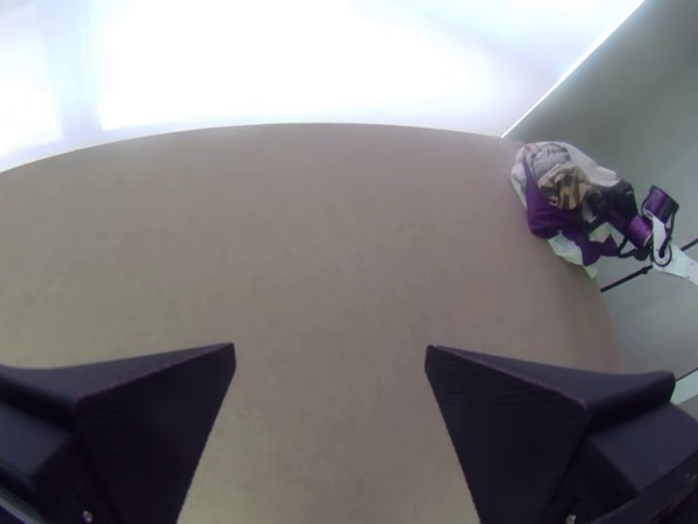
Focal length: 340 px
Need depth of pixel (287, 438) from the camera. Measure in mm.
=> around 286 millimetres
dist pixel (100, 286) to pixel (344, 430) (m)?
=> around 0.289 metres
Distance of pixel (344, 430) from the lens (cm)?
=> around 31.1 centimetres
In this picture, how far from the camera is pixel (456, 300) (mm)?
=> around 443 millimetres
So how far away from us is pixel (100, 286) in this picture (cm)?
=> around 26.6 centimetres
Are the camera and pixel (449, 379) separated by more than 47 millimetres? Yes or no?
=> yes
